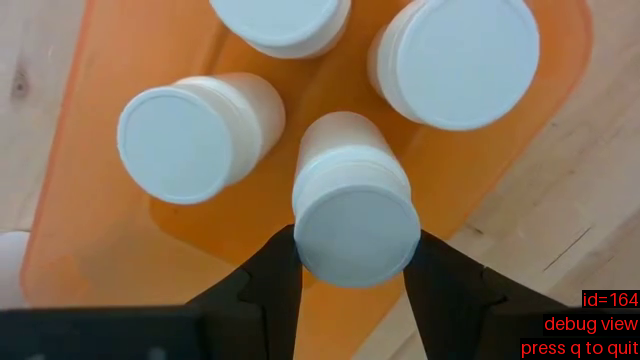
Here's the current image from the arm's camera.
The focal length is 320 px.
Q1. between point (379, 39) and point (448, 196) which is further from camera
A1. Point (448, 196)

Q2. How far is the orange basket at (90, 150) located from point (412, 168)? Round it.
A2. Roughly 17 cm

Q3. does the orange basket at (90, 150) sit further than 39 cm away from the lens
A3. No

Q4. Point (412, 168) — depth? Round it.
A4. Roughly 17 cm

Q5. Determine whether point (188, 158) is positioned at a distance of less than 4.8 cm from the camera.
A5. No

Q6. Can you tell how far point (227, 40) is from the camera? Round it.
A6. Roughly 15 cm

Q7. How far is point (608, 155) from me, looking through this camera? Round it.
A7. Roughly 16 cm

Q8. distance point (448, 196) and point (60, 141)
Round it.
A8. Roughly 21 cm

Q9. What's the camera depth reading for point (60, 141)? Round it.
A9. Roughly 17 cm

